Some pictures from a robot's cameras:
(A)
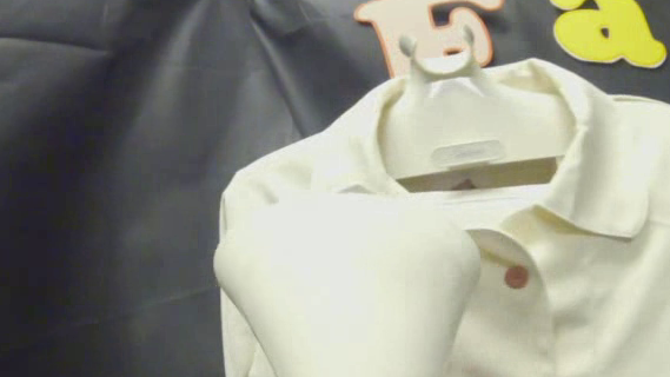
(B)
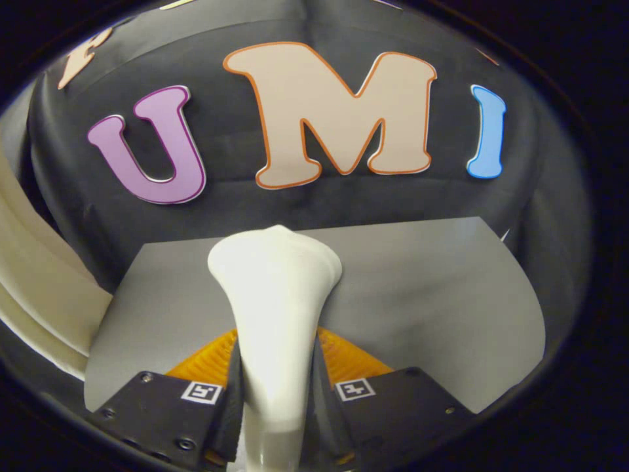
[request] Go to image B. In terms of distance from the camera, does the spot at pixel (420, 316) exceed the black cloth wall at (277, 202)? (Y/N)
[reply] N
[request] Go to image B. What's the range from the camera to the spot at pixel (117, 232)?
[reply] About 16.0 inches
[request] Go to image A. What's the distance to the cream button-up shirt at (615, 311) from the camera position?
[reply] About 6.3 inches
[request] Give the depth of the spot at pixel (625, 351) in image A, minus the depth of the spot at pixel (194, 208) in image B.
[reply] -10.3 inches
